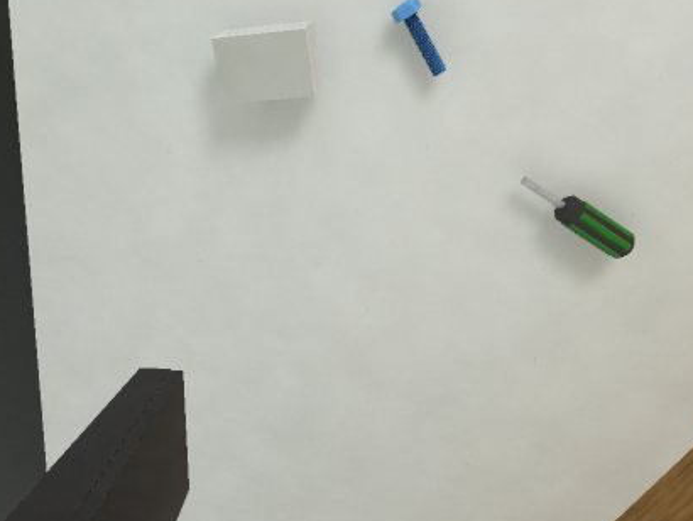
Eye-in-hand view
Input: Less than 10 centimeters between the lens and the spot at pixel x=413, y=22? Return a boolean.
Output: False
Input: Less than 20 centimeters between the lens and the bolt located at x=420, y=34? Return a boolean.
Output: False
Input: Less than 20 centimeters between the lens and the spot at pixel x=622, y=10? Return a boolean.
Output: False
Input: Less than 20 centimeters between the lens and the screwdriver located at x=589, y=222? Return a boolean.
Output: False
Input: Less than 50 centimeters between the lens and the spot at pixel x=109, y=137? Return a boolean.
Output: True
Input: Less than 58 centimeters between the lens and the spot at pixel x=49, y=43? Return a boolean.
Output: True
